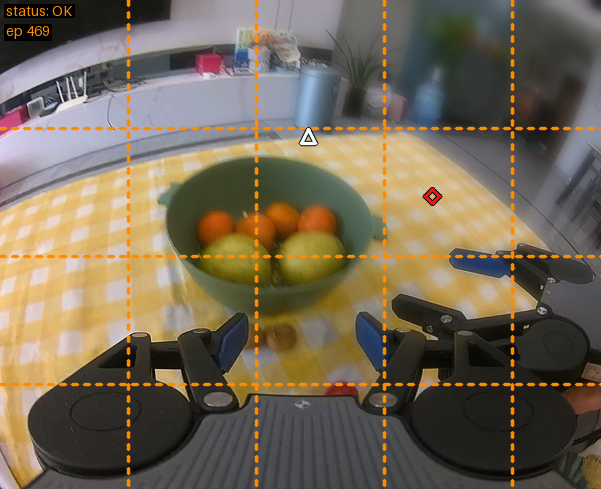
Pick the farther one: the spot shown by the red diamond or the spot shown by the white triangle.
The spot shown by the white triangle is more distant.
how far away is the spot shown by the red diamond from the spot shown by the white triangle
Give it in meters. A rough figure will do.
Close to 1.2m.
